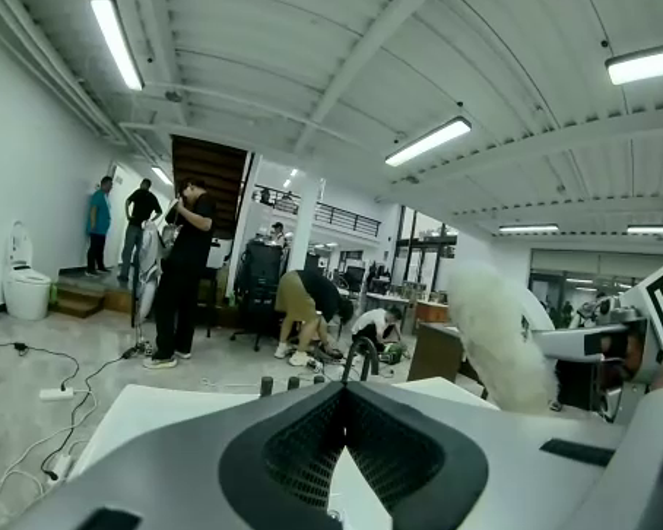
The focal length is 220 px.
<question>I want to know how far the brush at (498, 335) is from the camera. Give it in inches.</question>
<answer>6.5</answer>
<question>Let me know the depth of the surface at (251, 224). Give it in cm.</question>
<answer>420.8</answer>
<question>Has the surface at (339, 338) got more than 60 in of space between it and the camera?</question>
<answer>Yes.</answer>
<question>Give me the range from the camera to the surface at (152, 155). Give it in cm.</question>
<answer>305.2</answer>
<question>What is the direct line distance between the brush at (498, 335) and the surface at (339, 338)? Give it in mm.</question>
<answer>3129</answer>
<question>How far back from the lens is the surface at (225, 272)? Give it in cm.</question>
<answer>296.3</answer>
